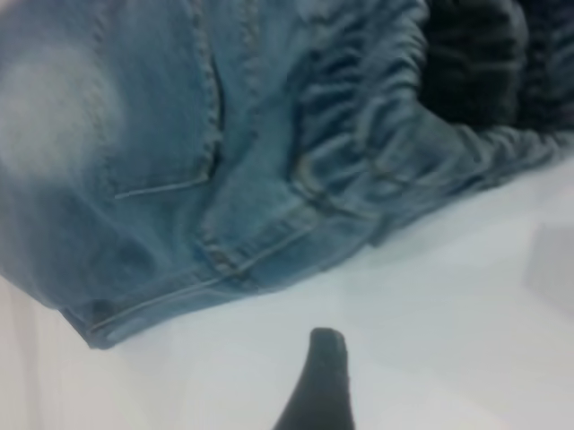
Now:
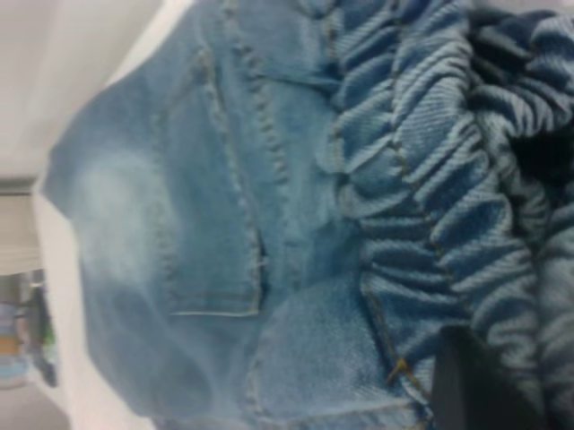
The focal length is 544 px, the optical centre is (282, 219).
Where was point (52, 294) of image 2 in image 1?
out of view
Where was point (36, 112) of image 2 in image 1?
out of view
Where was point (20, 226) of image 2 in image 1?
out of view
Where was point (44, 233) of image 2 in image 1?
out of view
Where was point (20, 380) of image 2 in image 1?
out of view
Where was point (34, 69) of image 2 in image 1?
out of view
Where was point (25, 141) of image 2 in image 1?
out of view
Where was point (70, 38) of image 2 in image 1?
out of view
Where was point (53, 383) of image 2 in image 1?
out of view
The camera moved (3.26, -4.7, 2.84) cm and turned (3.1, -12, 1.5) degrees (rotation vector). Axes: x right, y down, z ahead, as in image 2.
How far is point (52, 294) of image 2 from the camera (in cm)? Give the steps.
Match in image 1: out of view, so can't triangulate
Estimated depth: about 83.3 cm
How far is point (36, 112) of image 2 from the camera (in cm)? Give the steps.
Match in image 1: out of view, so can't triangulate
Estimated depth: about 65.6 cm
